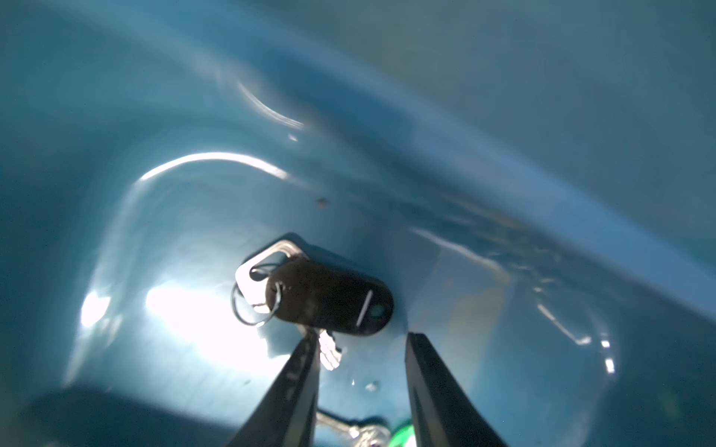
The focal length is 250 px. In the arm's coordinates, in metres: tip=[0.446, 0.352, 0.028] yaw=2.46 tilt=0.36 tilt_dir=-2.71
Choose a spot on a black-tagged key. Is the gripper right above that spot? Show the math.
Black-tagged key: pixel (329, 298)
Where the gripper would land: (364, 342)
Offset right in the image ≈ -0.015 m
Offset up in the image ≈ 0.023 m
Image right, in the arm's axes = (cos(yaw), sin(yaw)) = (cos(2.46), sin(2.46)) = (-0.777, 0.630)
Image up, in the arm's axes = (-sin(yaw), cos(yaw)) = (-0.630, -0.777)
Move = offset right * image right + offset up * image up = -0.015 * (-0.777, 0.630) + 0.023 * (-0.630, -0.777) = (-0.003, -0.027) m
Target = tip + move = (0.446, 0.352) + (-0.003, -0.027) = (0.443, 0.325) m
Distance to move = sqrt((-0.003)^2 + (-0.027)^2) = 0.027 m
Lined up (within 0.02 m)? 0.027 >= 0.02, so no
